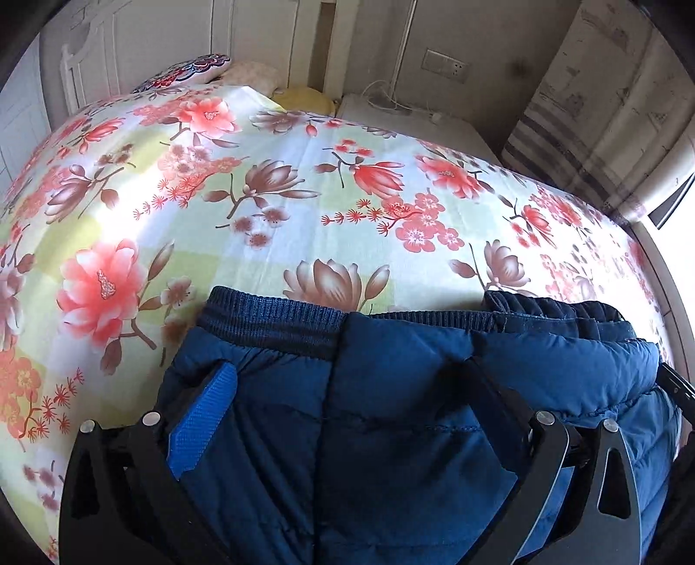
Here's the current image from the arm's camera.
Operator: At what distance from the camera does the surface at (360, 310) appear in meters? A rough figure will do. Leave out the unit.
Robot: 0.16
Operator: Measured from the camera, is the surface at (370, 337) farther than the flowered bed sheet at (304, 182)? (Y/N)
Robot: N
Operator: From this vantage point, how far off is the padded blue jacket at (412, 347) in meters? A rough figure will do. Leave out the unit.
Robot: 0.11
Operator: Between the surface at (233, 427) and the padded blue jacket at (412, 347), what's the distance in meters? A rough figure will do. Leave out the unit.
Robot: 0.08
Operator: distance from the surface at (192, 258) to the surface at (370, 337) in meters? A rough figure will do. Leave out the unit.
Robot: 0.13
